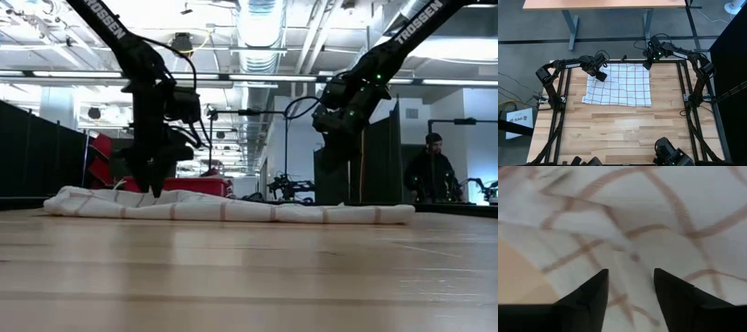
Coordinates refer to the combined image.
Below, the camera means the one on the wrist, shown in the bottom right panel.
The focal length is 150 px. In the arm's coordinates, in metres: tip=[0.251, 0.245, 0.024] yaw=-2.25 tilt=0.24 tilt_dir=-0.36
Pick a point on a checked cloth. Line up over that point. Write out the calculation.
Checked cloth: pixel (655, 221)
Going straight down, the gripper lands at: (633, 267)
Error right in the picture ≈ 0.019 m
Error up in the picture ≈ 0.042 m
Picture right, in the arm's axes = (cos(yaw), sin(yaw)) = (cos(-2.25), sin(-2.25)) = (-0.628, -0.778)
Picture up, in the arm's axes = (-sin(yaw), cos(yaw)) = (0.778, -0.628)
Move = error right × picture right + error up × picture up = 0.019 × (-0.628, -0.778) + 0.042 × (0.778, -0.628) = (0.021, -0.041) m
Goal = tip + move = (0.251, 0.245) + (0.021, -0.041) = (0.272, 0.204) m
Distance to move = √(0.021² + (-0.041)²) = 0.046 m
Lined up before the move (within 0.02 m)? 0.046 ≥ 0.02, so no
